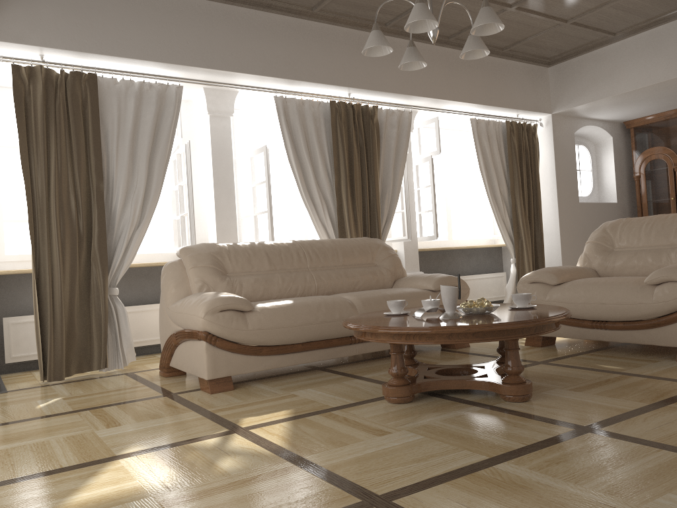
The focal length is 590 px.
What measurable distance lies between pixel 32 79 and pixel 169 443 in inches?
117

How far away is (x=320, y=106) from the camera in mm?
5431

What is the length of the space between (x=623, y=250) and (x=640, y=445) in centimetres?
255

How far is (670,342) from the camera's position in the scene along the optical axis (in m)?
3.44

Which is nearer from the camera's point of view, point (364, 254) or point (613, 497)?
point (613, 497)

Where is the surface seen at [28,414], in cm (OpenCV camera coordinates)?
(-164, 85, 311)

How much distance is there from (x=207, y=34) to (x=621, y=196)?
18.7ft

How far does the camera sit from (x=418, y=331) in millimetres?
2565

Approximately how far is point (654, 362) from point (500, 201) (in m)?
3.48

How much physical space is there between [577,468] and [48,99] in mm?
4007

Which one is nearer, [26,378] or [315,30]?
[26,378]

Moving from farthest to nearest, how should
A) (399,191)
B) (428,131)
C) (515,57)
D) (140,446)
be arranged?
(428,131), (515,57), (399,191), (140,446)

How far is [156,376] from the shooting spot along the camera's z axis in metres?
4.01

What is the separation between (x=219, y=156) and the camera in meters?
5.24

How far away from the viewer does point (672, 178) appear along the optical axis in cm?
722

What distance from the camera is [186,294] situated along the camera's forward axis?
389cm

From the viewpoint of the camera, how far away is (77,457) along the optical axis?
7.54 feet

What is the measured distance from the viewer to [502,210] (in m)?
6.67

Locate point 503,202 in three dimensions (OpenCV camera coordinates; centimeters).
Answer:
(188, -58, 668)

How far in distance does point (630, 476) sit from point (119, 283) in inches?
171

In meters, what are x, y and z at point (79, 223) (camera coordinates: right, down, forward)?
(-1.86, -0.22, 4.22)

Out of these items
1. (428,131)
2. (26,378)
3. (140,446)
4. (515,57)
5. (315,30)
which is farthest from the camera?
(428,131)

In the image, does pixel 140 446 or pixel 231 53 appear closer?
pixel 140 446
